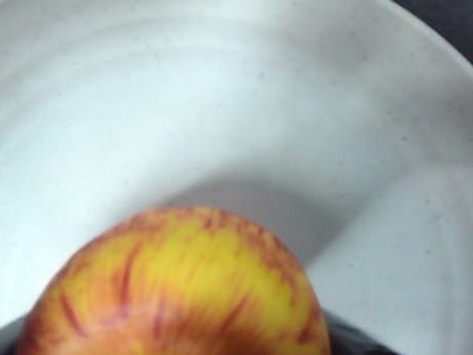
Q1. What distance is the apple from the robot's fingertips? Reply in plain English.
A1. The distance from the fingertips to the apple is 5.3 centimetres.

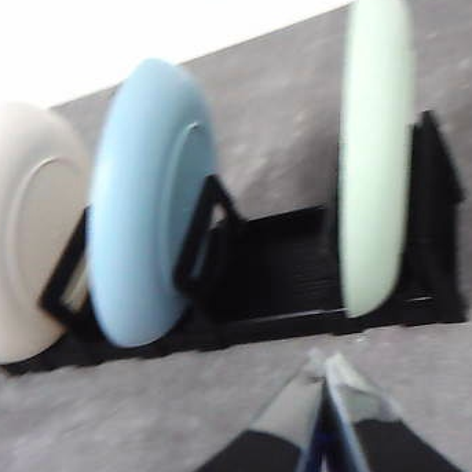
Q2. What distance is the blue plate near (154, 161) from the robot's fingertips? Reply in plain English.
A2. The distance from the fingertips to the blue plate is 25.2 centimetres.

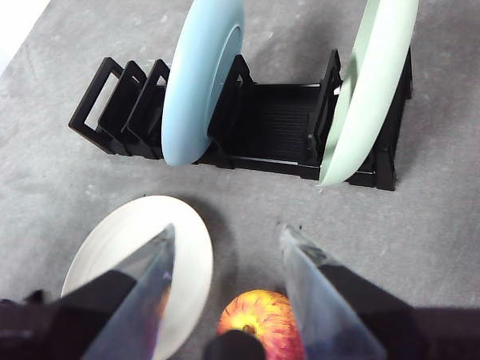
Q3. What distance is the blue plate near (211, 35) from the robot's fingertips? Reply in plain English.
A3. The distance from the fingertips to the blue plate near (211, 35) is 20.9 centimetres.

